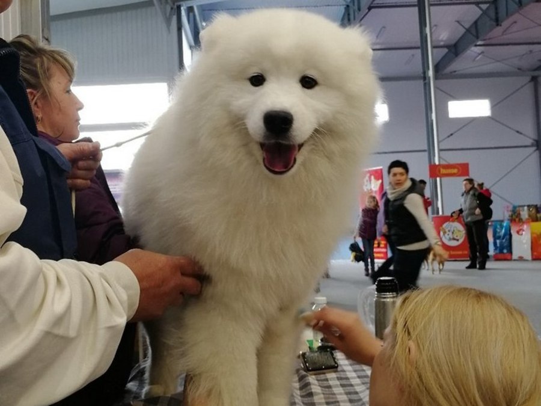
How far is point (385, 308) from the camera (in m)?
1.965
